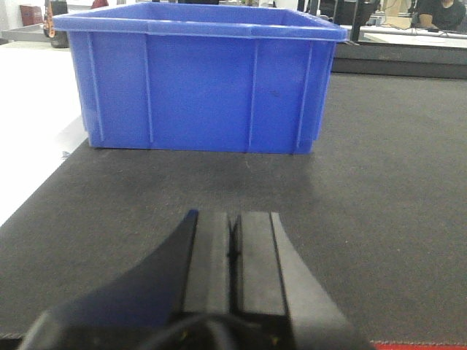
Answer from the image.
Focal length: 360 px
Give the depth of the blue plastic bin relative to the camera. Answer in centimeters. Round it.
~45 cm
